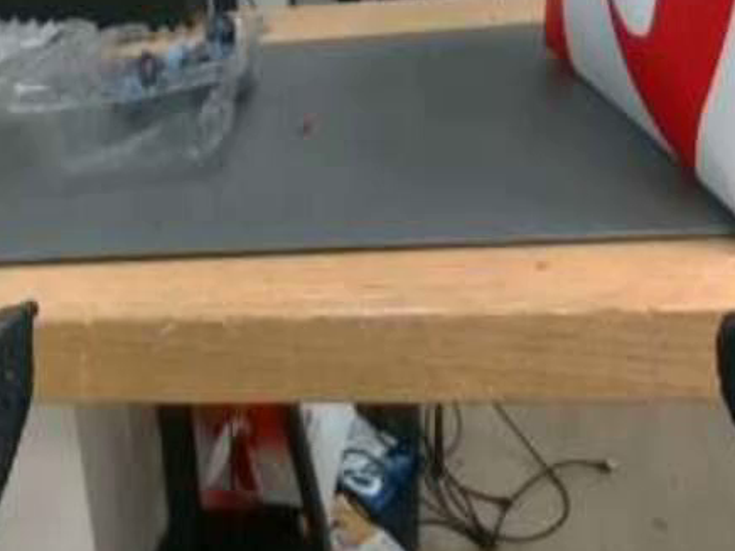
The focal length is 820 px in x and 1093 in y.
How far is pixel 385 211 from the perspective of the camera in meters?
0.292

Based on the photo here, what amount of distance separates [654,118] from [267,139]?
0.173m

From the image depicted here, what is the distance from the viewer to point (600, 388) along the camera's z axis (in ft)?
0.730

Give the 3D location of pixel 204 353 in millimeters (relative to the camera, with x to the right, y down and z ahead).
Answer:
(-47, 17, 232)

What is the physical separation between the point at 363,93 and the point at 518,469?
1247mm

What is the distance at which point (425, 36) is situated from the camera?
0.614 metres

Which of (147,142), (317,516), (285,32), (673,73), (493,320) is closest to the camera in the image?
(493,320)

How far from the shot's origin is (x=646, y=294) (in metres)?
0.223

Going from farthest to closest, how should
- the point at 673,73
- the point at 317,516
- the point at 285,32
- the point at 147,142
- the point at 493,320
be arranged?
1. the point at 317,516
2. the point at 285,32
3. the point at 147,142
4. the point at 673,73
5. the point at 493,320

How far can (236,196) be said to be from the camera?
0.319 metres

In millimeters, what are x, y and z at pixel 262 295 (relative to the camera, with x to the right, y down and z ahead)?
(-31, 5, 240)

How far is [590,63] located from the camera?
0.405m

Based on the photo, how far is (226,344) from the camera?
0.231 metres

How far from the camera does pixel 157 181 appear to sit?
343 millimetres

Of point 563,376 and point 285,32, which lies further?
point 285,32

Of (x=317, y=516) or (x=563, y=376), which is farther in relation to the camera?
(x=317, y=516)

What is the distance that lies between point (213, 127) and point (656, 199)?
0.626ft

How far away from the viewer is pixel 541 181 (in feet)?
1.017

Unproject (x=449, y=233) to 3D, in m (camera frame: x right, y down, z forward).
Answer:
(0.026, -0.010, 0.270)

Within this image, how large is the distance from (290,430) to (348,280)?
950 mm

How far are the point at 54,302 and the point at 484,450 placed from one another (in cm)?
148.4

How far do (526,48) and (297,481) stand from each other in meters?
0.874

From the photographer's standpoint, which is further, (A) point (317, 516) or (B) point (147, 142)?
(A) point (317, 516)
